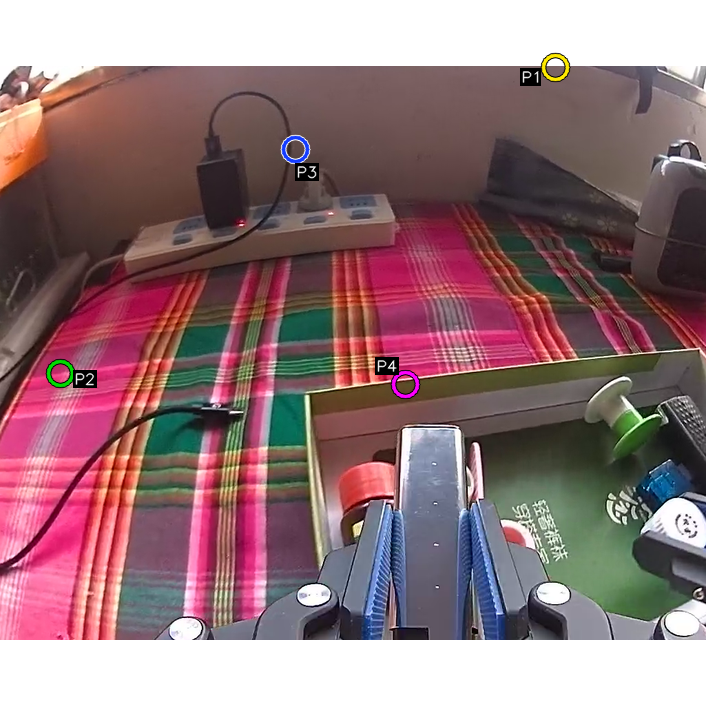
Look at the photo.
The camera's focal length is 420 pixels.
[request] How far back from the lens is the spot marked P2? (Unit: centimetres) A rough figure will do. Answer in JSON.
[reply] {"result_cm": 28}
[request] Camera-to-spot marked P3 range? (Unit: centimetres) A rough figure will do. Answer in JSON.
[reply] {"result_cm": 42}
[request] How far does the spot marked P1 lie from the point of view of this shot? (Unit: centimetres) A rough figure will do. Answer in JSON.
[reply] {"result_cm": 35}
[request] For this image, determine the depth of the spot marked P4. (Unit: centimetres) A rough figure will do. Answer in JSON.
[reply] {"result_cm": 20}
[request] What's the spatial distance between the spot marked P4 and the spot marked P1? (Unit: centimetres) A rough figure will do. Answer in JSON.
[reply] {"result_cm": 41}
